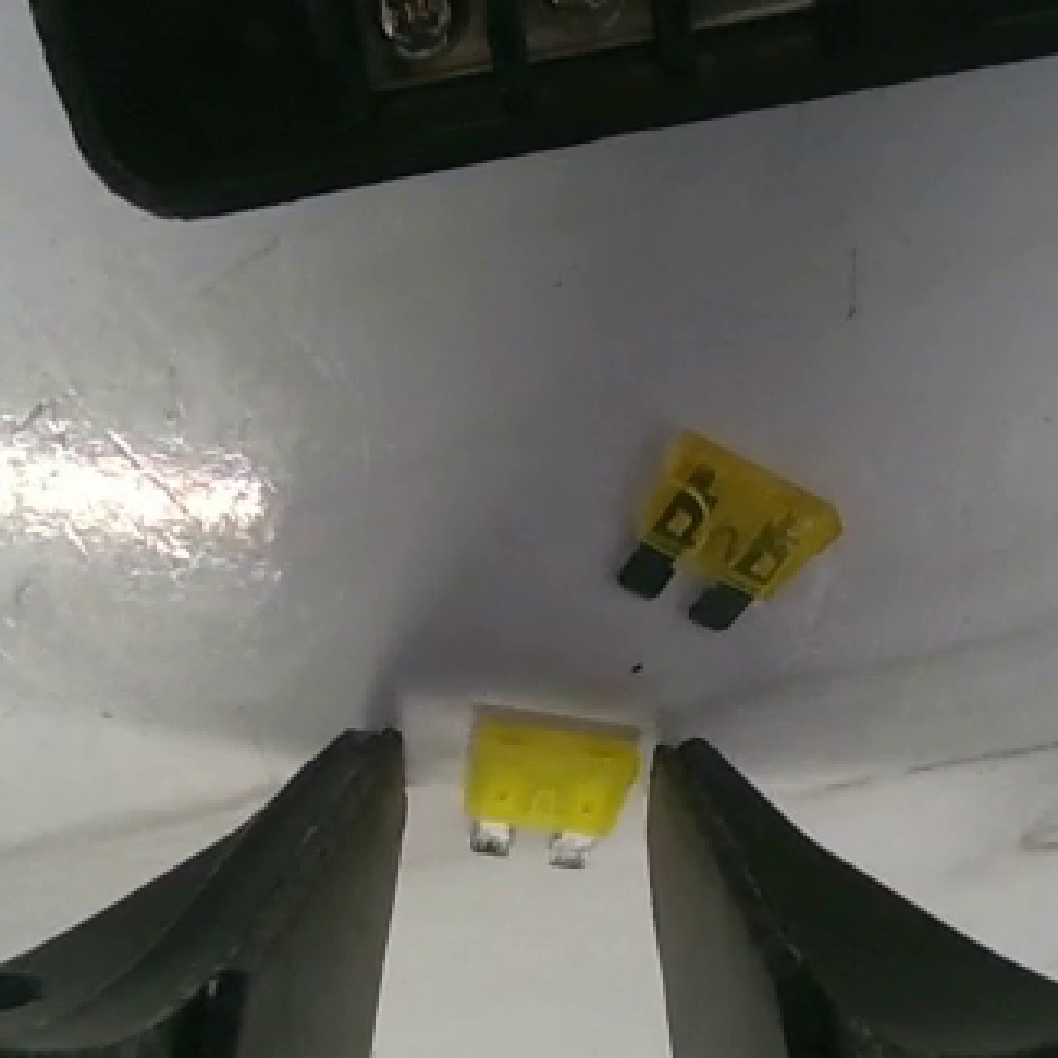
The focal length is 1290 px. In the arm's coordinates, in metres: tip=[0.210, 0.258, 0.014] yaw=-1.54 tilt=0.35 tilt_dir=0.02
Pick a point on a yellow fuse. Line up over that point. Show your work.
Yellow fuse: at (543, 772)
Going straight down, the gripper lands at: (499, 764)
Offset right in the picture ~ 0.006 m
Offset up in the picture ~ 0.000 m
Picture right, in the arm's axes = (cos(yaw), sin(yaw)) = (cos(-1.54), sin(-1.54)) = (0.031, -1.000)
Picture up, in the arm's axes = (-sin(yaw), cos(yaw)) = (1.000, 0.031)
Move = offset right * picture right + offset up * picture up = 0.006 * (0.031, -1.000) + 0.000 * (1.000, 0.031) = (0.000, -0.006) m
Goal = tip + move = (0.210, 0.258) + (0.000, -0.006) = (0.210, 0.252) m
Distance to move = sqrt(0.000**2 + (-0.006)**2) = 0.006 m
Lined up before moving (within 0.02 m)? 0.006 < 0.02, so yes
